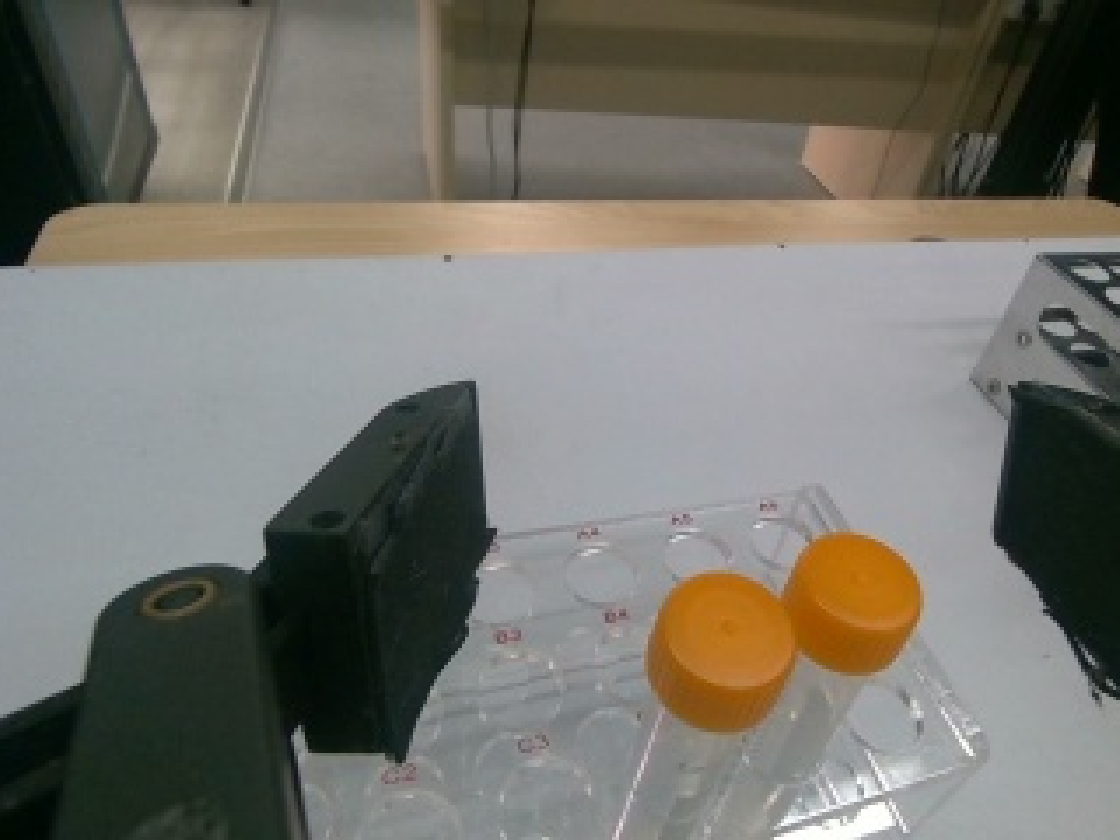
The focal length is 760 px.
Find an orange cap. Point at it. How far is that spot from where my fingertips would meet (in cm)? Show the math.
Where the fingertips would meet: at (733, 463), depth ≈ 11.2 cm
Orange cap: at (719, 656), depth ≈ 10.6 cm
Forward = object depth − fingertip depth = 10.6 − 11.2 = -0.6 cm
Right of the fingertips ≈ -0.3 cm
Down from the fingertips ≈ 2.7 cm
Total distance = √(forward² + right² + down²) = √((-0.6)² + (-0.3)² + 2.7²) = 2.8 cm
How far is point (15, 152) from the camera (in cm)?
109.1
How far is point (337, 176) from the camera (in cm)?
185.9
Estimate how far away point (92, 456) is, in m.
0.26
